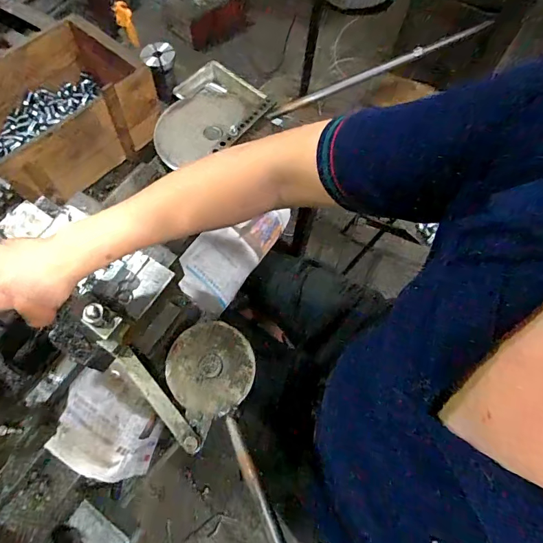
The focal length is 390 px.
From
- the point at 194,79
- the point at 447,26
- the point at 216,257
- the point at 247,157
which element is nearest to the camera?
the point at 247,157

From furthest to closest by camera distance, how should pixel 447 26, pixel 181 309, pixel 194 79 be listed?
pixel 447 26 > pixel 194 79 > pixel 181 309

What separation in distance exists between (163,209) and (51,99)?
611mm

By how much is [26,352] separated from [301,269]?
456 millimetres

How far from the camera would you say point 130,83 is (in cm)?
64.5

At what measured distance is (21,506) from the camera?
1.694ft

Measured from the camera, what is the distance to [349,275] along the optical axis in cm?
69.7

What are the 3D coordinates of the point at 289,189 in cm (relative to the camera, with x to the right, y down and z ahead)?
(1.5, -7.3, 34.4)

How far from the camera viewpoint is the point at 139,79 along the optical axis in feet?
2.173

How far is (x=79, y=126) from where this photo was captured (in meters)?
0.614

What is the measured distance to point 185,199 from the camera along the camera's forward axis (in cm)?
34.2

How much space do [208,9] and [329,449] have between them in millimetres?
2255

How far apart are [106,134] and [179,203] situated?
0.435 metres

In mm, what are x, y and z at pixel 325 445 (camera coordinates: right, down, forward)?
(68, 224, 524)

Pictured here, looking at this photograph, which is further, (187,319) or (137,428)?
(137,428)

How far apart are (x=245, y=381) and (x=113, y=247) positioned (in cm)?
20.6

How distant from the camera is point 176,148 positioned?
0.593 meters

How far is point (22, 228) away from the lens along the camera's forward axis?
50.4 centimetres

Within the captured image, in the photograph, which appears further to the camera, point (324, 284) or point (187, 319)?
point (324, 284)

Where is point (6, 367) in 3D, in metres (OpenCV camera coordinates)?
(-0.340, 0.122, 0.480)

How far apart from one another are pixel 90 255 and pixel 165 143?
0.311 meters

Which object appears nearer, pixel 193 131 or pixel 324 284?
pixel 193 131

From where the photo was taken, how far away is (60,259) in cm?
34.9
